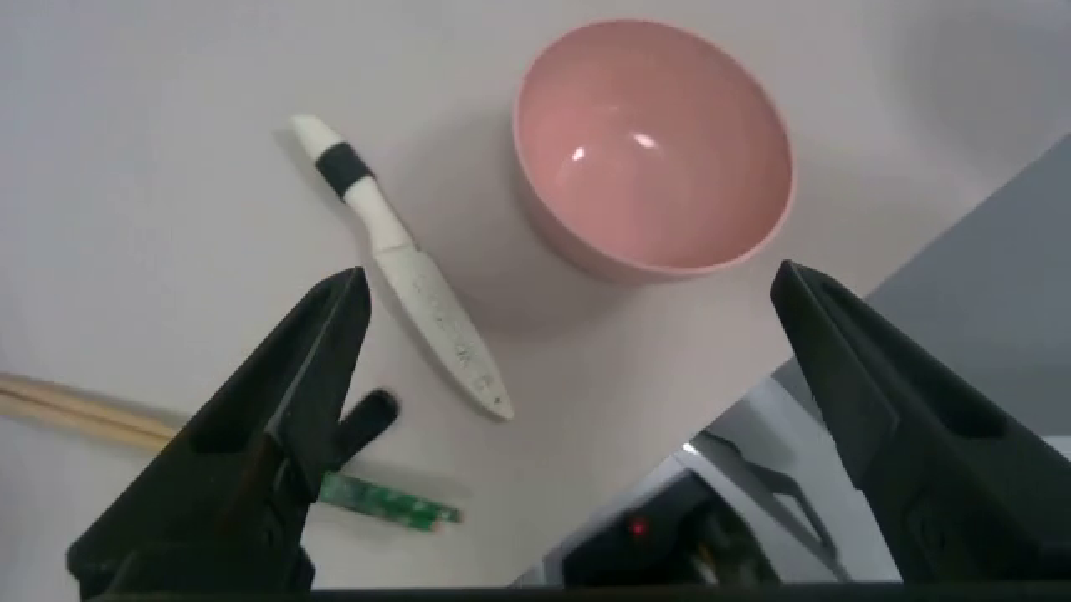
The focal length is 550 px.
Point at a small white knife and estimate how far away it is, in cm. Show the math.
Location: (410, 270)
Opposite edges: (314, 117), (503, 419)
Size in the image = √((503 - 314)² + (419 - 117)²) = 356 px
Actual size ≈ 20.0 cm
Distance = focal length × actual size / size in the image = 550 × 20.0 / 356 = 30.9 cm
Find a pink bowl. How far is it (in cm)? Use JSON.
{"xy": [653, 139], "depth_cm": 33.8}
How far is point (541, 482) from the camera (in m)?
0.278
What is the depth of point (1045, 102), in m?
0.488
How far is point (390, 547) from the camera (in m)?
0.255
